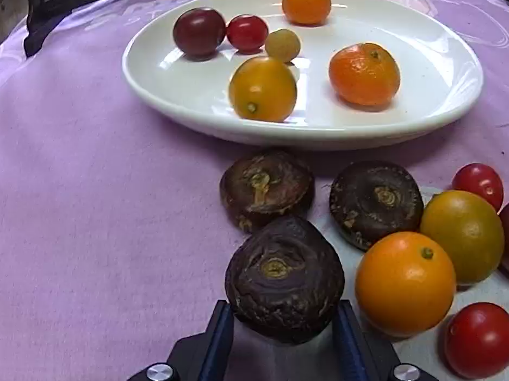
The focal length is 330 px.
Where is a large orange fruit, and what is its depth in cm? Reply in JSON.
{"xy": [404, 284], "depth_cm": 9.9}
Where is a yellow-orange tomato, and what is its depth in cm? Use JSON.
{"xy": [263, 89], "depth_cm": 14.8}
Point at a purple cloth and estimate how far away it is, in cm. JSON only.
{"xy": [43, 224], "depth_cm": 14.9}
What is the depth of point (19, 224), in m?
0.149
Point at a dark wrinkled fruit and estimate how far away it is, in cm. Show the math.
Location: (285, 287)
Edge pixels: (245, 241), (328, 324)
Apparent size = √((328 − 245)² + (324 − 241)²) = 117 px
Physical size ≈ 4.3 cm
Distance = focal length × physical size ÷ apparent size = 330 × 4.3 ÷ 117 = 12.1 cm
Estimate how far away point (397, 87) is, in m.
0.177
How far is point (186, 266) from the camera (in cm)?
13.8
